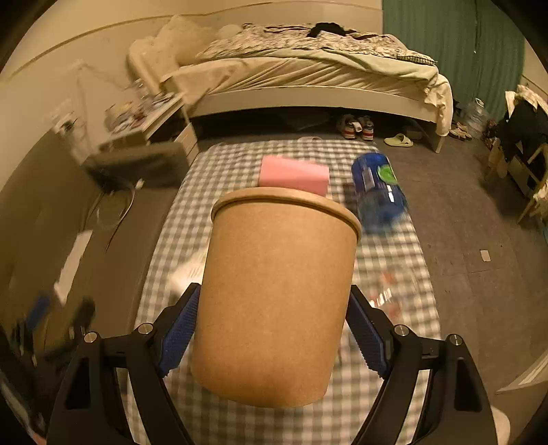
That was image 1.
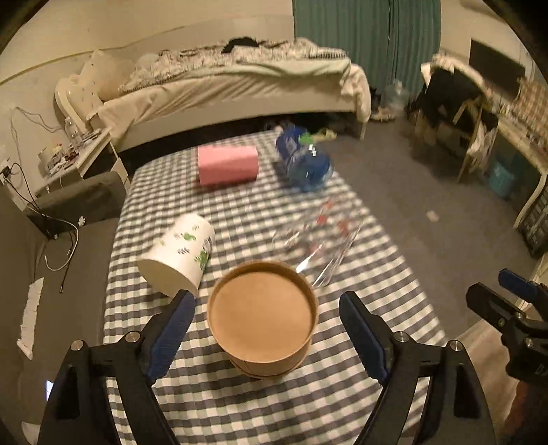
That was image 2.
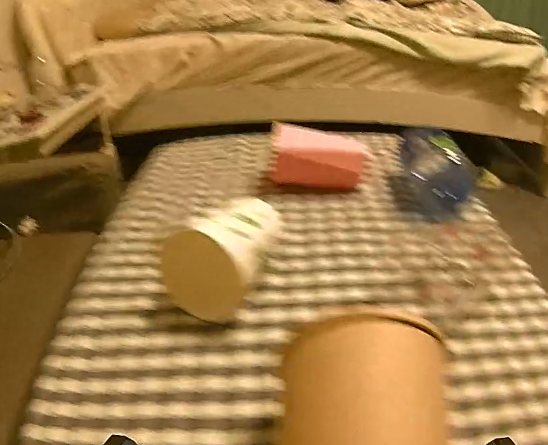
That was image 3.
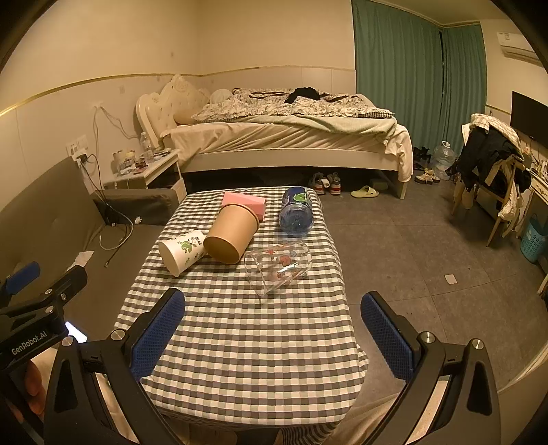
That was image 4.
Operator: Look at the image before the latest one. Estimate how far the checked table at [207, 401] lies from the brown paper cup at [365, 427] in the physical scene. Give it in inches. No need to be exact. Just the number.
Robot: 5
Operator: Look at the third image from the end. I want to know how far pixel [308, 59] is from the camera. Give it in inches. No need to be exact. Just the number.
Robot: 43
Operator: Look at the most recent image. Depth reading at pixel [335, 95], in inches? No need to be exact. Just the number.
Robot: 71
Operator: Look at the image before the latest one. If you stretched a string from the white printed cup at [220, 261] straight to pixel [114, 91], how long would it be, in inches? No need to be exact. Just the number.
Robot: 55
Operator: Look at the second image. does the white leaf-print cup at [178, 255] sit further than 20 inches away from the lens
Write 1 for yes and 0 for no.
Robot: 0
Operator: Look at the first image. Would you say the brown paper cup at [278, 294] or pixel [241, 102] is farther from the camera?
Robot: pixel [241, 102]
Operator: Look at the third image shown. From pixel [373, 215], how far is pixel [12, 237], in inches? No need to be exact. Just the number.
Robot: 31
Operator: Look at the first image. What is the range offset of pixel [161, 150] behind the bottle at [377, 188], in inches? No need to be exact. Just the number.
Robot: 15
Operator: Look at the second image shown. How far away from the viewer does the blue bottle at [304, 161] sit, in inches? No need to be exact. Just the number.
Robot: 12
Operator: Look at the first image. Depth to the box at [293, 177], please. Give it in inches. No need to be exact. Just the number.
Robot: 11
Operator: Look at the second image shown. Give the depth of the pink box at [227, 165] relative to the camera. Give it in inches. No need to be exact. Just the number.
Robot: 13
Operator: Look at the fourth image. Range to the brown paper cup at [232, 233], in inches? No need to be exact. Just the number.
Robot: 14
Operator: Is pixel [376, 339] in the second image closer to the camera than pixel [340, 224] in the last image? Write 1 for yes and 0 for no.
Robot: 1
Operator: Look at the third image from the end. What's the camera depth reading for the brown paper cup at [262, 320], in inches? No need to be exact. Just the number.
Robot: 5
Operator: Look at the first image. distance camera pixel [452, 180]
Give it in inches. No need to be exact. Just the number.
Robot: 40
